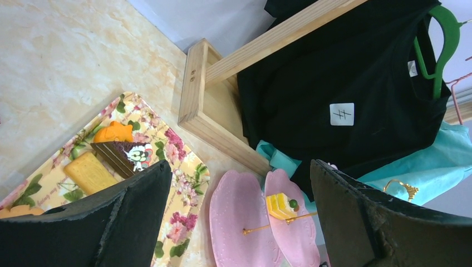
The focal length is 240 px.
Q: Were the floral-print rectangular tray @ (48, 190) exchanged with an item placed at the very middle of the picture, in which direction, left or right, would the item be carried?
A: left
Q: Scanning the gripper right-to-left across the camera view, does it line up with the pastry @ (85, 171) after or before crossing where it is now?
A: after
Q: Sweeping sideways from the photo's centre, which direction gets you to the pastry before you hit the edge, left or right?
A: left
